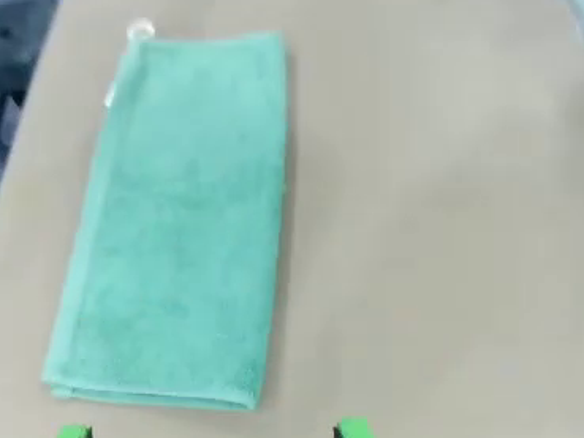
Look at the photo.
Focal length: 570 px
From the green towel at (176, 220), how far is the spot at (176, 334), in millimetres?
Around 98 mm, point to point.
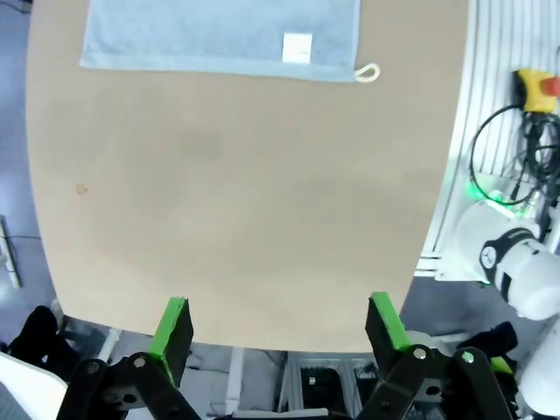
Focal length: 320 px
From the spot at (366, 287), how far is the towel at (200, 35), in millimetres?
Around 407 mm, point to point.
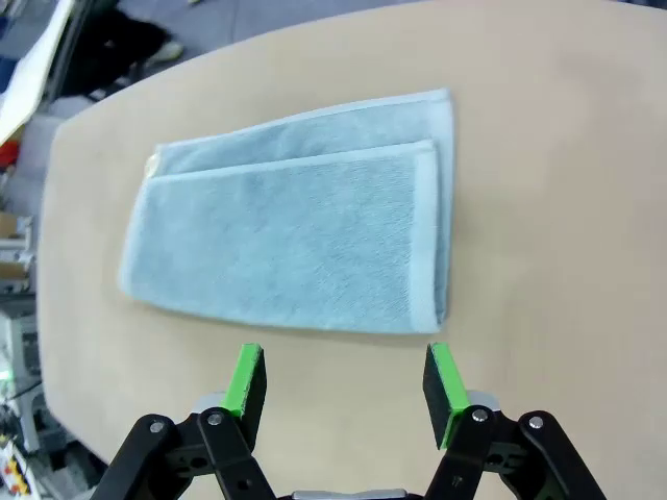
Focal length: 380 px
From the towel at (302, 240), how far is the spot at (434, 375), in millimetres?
Around 210 mm, point to point.
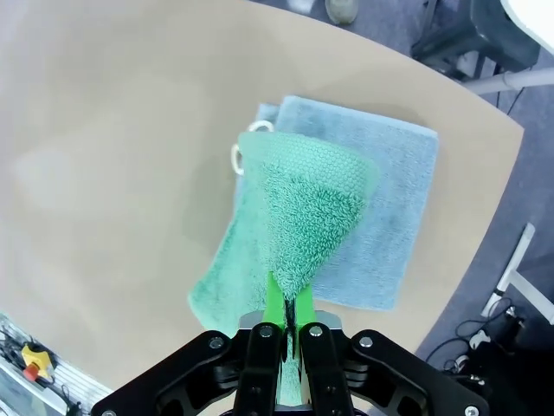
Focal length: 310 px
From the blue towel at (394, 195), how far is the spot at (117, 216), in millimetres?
Around 308 mm, point to point.
